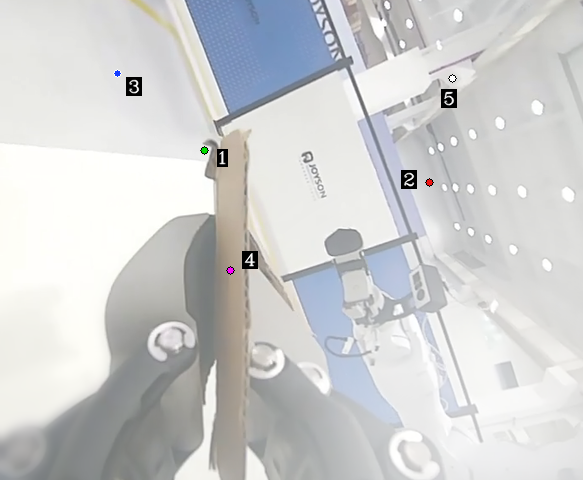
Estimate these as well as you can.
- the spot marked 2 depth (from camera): 24.7 ft.
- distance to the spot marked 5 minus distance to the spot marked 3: 12.5 ft.
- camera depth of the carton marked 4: 0.3 ft.
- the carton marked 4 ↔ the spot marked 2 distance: 25.8 ft.
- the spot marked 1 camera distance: 9.4 ft.
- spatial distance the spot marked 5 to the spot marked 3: 16.4 ft.
